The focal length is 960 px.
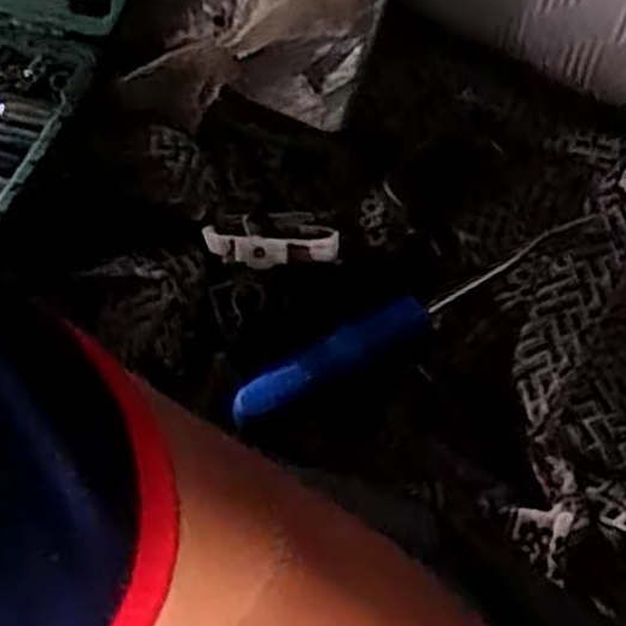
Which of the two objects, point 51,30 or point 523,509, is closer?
point 523,509

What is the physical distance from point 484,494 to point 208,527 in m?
0.214

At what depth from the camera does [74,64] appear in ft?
1.773

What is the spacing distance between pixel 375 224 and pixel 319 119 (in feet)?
0.234

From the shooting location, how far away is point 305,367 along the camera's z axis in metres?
0.452

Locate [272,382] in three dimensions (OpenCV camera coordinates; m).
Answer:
(-0.018, 0.032, 0.449)

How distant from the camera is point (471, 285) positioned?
0.474 meters

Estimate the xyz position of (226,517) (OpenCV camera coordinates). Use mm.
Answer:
(-22, 51, 250)

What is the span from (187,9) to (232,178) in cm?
10.4

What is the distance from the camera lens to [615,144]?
1.649ft

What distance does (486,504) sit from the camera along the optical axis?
43.1 cm

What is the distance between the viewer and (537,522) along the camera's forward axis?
16.45 inches

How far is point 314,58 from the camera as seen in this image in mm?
509

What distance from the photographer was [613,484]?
42.2 centimetres

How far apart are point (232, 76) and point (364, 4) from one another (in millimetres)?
89

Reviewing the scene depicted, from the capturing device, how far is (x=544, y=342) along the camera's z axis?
1.477 ft

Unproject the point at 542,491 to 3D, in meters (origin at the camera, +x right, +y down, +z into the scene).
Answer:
(0.101, 0.078, 0.428)

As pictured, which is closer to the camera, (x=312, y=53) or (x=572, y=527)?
(x=572, y=527)

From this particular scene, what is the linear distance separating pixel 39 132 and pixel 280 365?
0.194 metres

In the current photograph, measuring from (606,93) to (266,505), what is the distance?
355mm
